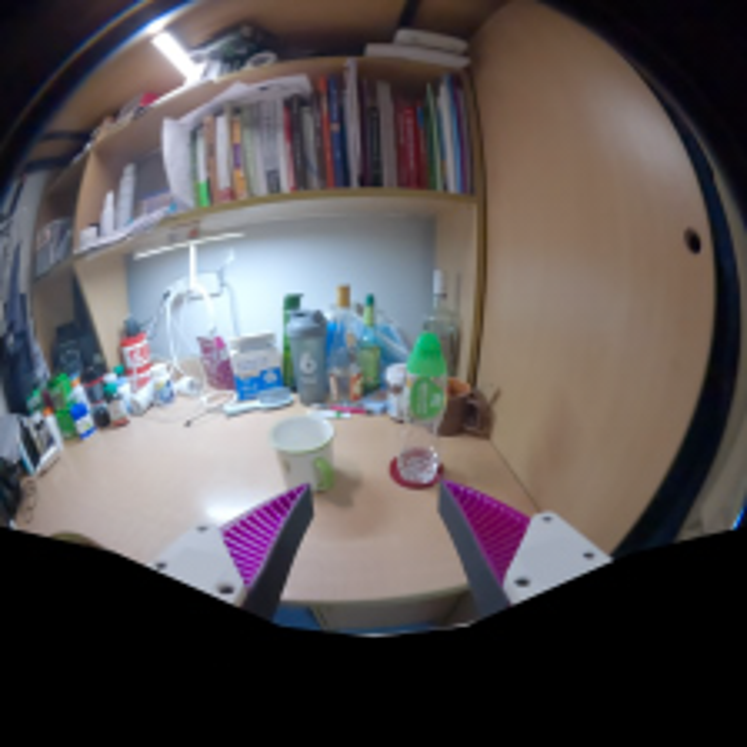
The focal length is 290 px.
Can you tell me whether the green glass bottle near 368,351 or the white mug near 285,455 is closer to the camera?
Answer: The white mug, by the look of it.
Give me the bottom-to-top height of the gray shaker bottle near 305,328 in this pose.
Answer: It's 209 mm tall.
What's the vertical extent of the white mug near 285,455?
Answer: I'd say 90 mm.
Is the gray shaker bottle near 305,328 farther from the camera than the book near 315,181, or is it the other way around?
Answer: The gray shaker bottle is further away.
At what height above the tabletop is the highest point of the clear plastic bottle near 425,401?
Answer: Its top is 233 mm up.
